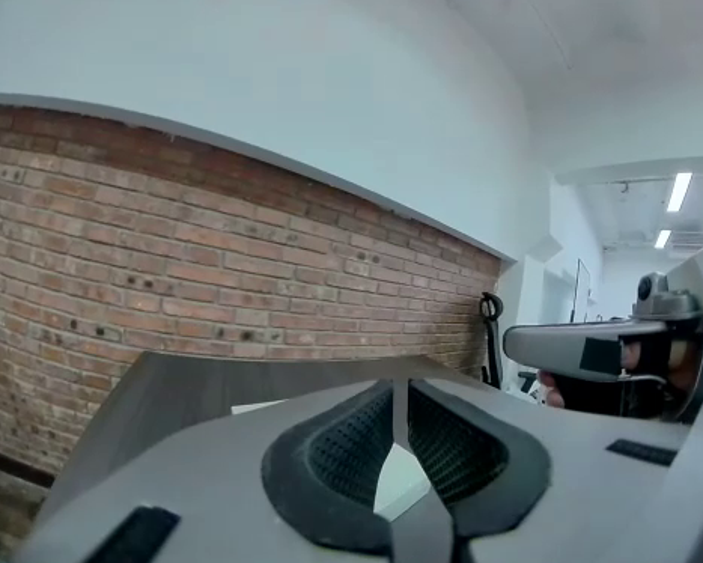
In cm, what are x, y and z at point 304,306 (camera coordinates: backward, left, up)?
(-86.3, 17.5, -9.3)

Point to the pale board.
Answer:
[401,480]

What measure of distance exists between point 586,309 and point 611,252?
3.628 metres

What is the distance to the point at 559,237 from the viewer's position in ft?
3.997

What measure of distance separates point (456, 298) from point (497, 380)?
1.684ft

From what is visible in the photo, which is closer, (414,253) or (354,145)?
(354,145)

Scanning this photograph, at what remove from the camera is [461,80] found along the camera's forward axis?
94.7 centimetres

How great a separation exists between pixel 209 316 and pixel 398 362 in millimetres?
777

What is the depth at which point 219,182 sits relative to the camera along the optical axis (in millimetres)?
691

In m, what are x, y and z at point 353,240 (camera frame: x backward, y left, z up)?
(-0.923, -0.004, 0.169)

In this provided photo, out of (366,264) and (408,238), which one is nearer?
(366,264)

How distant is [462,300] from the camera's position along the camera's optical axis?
4.169 ft

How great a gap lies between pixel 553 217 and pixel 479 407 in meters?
1.779

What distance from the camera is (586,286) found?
2.013m

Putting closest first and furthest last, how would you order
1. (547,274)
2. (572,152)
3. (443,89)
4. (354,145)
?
(354,145) → (443,89) → (572,152) → (547,274)

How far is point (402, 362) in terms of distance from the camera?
3.322ft

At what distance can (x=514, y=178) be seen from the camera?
1243mm

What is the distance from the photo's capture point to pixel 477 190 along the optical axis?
1060 millimetres
